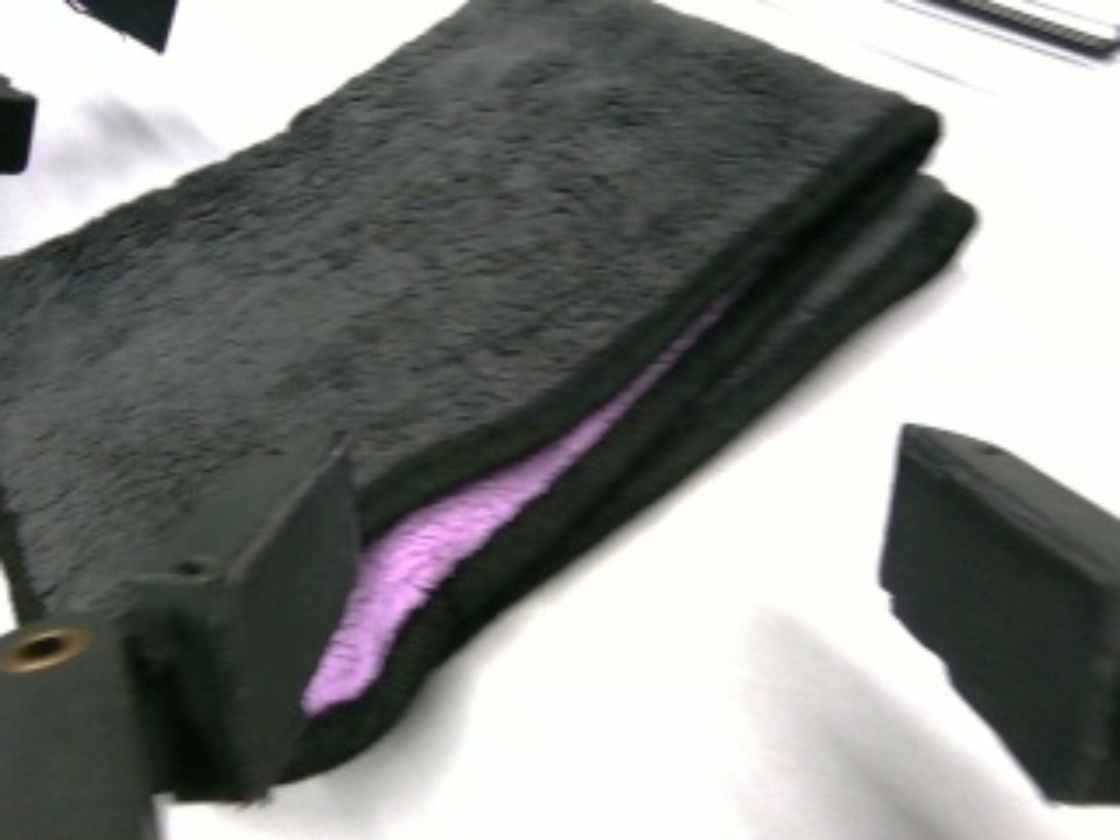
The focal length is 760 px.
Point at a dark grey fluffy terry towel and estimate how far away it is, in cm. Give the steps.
Position in the image: (596, 211)
Endpoints: (16, 593), (914, 107)
Span in pixels = √((914 − 16)² + (593 − 107)²) = 1021 px
True span ≈ 20.5 cm
Depth = focal length × true span ÷ span in pixels = 760 × 20.5 ÷ 1021 = 15.3 cm
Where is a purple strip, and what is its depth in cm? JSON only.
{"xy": [446, 530], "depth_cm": 13.1}
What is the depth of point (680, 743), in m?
0.122
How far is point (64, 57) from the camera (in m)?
0.303
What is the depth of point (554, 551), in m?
0.141
